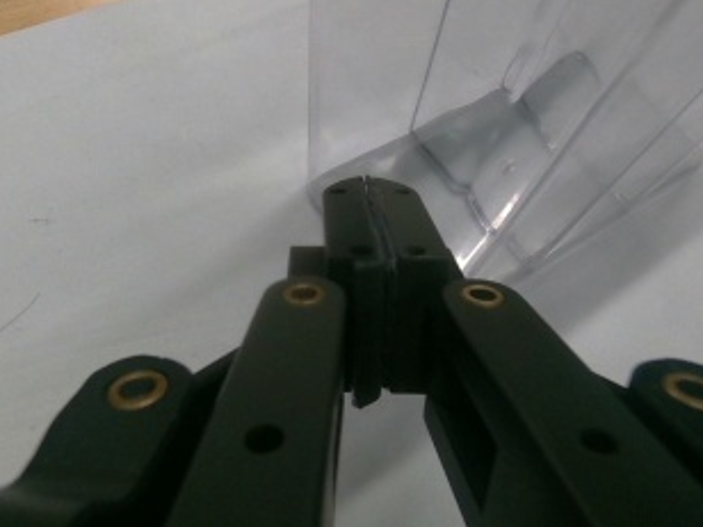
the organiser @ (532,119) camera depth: 0.175 m.
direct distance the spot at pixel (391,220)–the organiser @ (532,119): 0.100 m.
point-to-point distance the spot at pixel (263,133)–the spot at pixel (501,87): 0.088 m.
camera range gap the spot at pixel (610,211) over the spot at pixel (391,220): 0.056 m.
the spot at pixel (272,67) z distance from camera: 0.174 m.
